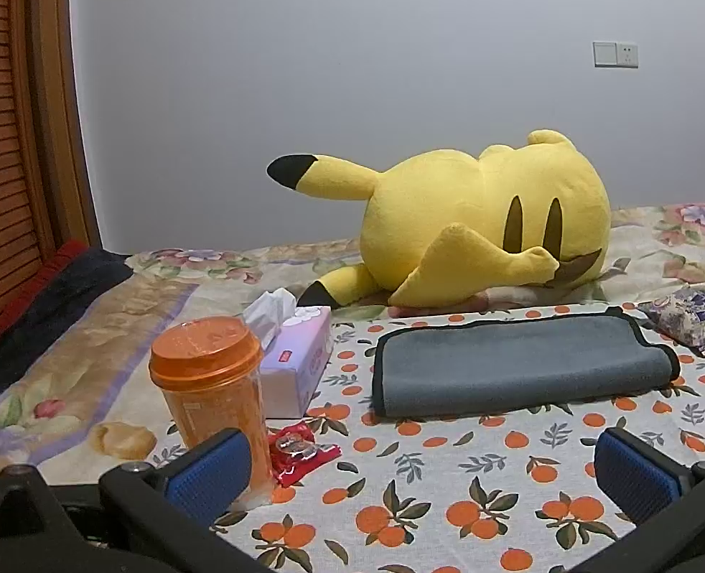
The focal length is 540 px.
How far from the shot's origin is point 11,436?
49.2cm

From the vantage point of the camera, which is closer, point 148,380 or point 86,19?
point 148,380

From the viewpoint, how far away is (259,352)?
0.374 metres

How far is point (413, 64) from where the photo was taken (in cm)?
170.4

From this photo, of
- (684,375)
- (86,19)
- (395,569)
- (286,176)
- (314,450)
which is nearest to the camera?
(395,569)

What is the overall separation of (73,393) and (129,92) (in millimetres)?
1571

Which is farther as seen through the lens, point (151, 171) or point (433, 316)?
point (151, 171)

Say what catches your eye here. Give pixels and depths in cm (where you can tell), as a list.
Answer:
- orange-print cloth (457, 501): 36.9 cm
- plush (479, 228)

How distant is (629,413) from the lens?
0.434 meters

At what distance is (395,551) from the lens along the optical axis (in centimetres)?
32.9

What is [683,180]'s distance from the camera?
1.720 m

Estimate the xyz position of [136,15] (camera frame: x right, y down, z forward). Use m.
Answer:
(-0.842, -1.011, 1.708)

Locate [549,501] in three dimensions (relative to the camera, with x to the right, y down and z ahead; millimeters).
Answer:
(141, 158, 349)

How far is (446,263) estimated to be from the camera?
0.701m

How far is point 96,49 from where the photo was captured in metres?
1.759

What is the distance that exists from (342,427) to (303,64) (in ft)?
5.083

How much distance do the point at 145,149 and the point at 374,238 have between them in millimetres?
1437

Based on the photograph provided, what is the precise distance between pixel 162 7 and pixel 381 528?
1945 mm
